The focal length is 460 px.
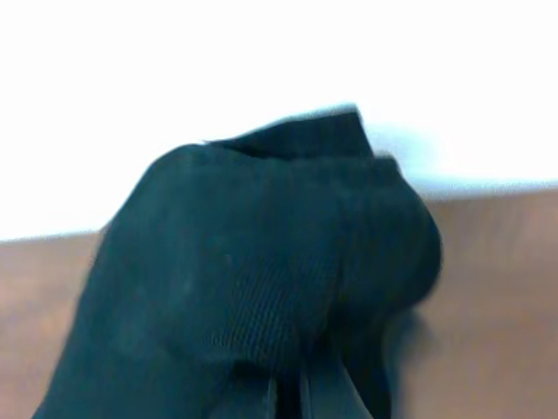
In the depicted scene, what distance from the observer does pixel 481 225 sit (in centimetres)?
43.9

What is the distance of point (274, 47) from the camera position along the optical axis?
29.8cm

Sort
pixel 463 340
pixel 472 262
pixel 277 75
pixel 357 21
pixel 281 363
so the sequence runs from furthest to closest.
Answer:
pixel 472 262 > pixel 463 340 > pixel 277 75 > pixel 357 21 > pixel 281 363

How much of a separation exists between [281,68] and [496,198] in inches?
10.71

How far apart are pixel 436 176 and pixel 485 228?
69 mm

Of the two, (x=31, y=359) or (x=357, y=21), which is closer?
(x=357, y=21)

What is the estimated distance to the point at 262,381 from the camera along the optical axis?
0.069m

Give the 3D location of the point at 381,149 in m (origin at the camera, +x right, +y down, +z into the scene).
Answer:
(0.090, -0.052, 0.397)

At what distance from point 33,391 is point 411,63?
0.406m

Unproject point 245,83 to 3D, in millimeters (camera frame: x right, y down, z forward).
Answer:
(-24, -90, 323)

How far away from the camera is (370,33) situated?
291mm

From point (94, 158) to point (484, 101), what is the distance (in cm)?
31.9

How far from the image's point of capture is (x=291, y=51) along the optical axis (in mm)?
301

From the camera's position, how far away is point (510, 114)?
36.4 centimetres

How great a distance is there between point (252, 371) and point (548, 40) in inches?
12.89

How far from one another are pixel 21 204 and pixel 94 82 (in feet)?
0.601

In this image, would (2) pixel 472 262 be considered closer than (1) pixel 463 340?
No

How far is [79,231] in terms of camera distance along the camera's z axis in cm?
47.6

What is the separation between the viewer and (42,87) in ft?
1.034

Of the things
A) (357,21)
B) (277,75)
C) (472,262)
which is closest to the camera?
(357,21)

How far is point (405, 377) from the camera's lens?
37.5 cm

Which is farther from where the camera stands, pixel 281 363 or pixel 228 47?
pixel 228 47

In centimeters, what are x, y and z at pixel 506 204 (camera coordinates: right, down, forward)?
(22.7, -0.5, 44.9)
